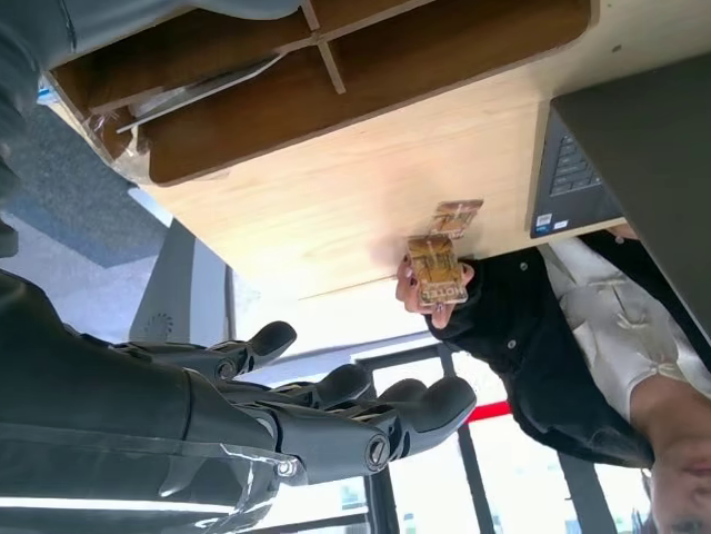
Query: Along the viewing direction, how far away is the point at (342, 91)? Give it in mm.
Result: 196 mm
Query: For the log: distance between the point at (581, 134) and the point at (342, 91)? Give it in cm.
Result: 25 cm
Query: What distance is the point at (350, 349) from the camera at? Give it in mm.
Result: 3479 mm
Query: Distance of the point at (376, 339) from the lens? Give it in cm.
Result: 342 cm
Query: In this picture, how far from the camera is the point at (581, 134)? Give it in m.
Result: 0.37 m
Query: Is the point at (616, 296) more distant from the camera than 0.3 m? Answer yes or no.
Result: yes
